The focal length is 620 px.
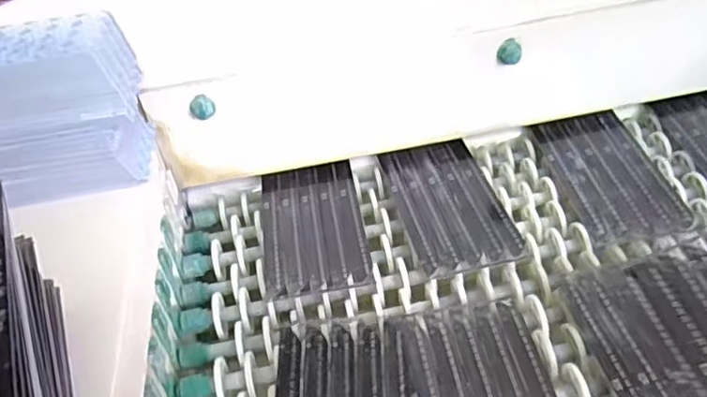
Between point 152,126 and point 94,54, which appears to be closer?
point 94,54

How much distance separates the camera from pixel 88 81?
46.8cm

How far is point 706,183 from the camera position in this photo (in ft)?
1.967

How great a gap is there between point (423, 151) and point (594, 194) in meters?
0.180

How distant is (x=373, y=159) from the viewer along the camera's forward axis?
685 millimetres

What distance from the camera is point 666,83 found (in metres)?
0.684

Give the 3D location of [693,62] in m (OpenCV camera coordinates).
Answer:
(0.369, -0.148, 0.670)

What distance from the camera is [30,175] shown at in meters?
0.482

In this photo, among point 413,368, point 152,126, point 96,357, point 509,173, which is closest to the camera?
point 96,357

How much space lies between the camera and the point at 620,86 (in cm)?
69.1

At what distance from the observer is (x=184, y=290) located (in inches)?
22.76

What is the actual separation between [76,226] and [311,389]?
0.221 meters

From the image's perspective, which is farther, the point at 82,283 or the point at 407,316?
the point at 407,316

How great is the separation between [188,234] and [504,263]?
0.317 meters

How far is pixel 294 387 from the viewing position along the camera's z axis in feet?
1.468

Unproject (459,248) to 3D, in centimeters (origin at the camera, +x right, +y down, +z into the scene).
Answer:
(9.7, 4.6, 56.2)

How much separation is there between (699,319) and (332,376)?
0.922ft

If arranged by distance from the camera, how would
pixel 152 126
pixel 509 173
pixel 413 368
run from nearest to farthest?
pixel 413 368 → pixel 152 126 → pixel 509 173

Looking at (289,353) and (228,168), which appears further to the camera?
(228,168)

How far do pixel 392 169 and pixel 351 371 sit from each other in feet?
0.861

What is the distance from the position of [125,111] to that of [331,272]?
0.220 m

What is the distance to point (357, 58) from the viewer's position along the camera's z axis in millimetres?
717

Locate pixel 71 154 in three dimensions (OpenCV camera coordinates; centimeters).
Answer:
(-22.4, -3.5, 49.0)
